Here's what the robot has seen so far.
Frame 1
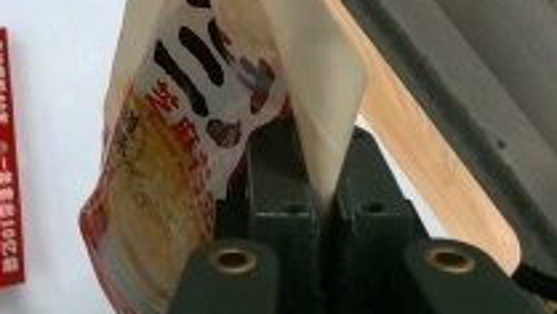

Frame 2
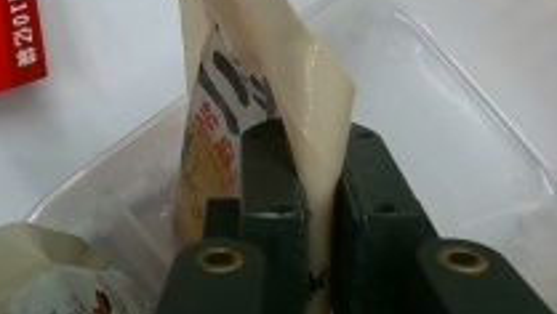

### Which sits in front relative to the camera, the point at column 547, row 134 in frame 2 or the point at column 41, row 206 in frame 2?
The point at column 41, row 206 in frame 2.

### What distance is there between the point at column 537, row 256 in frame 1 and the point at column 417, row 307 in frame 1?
Roughly 149.2 cm.

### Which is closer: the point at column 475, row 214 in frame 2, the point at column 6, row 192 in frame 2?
The point at column 6, row 192 in frame 2.

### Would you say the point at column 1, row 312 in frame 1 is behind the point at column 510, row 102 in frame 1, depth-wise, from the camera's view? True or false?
False.

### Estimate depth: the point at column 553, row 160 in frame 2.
Roughly 28.1 cm.

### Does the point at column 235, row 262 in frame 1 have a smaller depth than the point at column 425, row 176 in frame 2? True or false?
True.

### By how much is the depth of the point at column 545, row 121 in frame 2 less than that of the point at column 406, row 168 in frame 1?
21.9 cm.

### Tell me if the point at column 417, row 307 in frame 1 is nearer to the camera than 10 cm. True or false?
True.

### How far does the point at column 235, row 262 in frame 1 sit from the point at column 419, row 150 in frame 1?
Roughly 45.9 cm.

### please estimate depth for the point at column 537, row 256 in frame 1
Roughly 141.5 cm.

